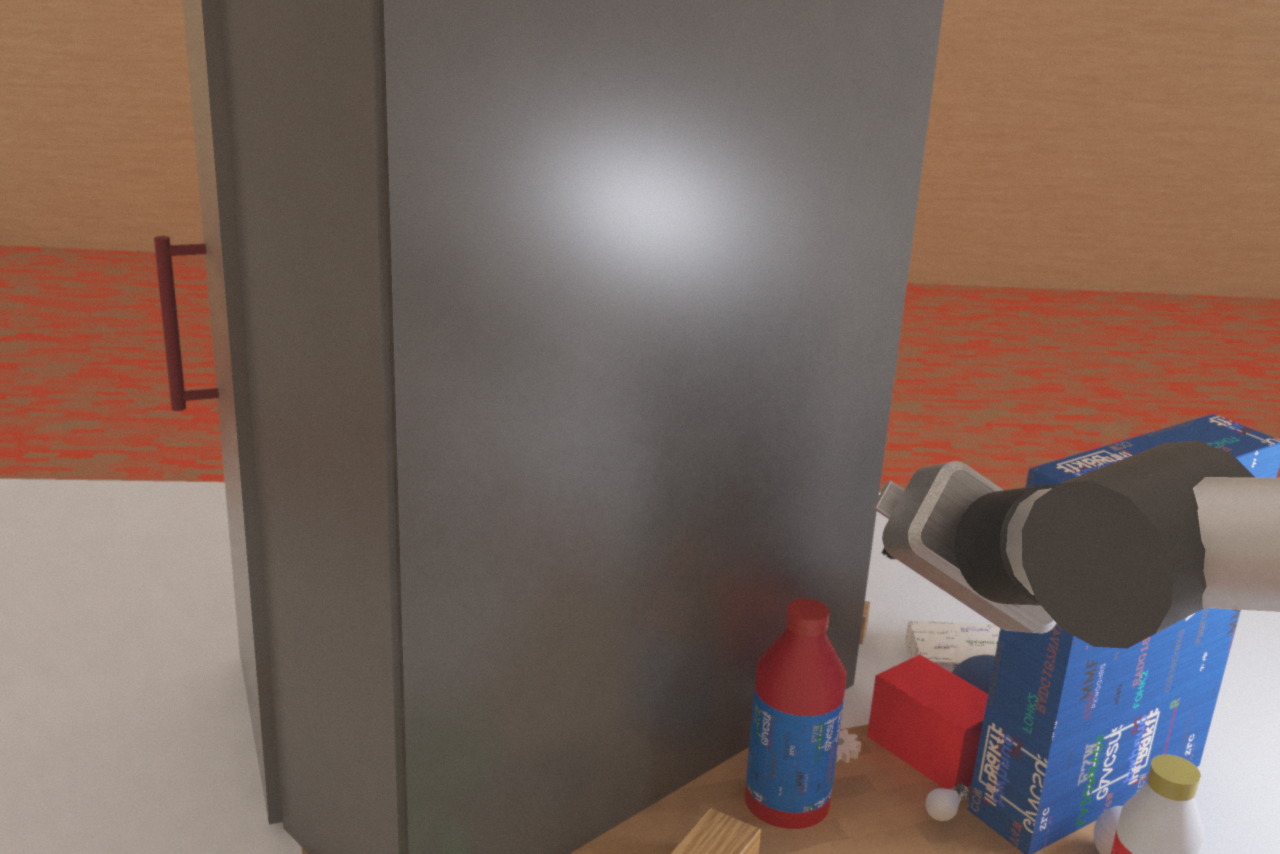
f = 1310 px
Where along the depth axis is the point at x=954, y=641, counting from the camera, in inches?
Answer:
46.1 inches.
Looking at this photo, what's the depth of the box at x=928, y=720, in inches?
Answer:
40.1 inches.
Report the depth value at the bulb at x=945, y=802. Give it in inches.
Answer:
38.4 inches.
